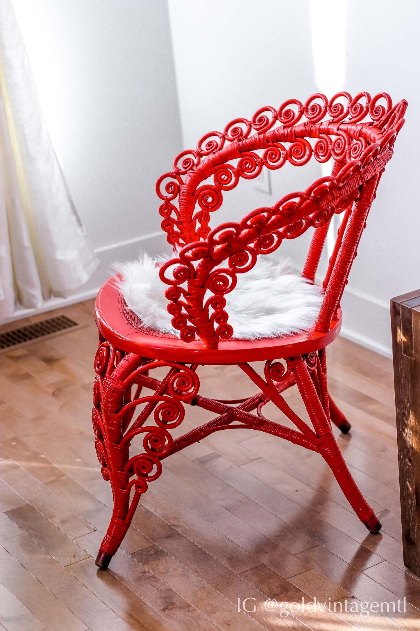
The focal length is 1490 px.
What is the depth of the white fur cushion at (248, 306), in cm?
280.7
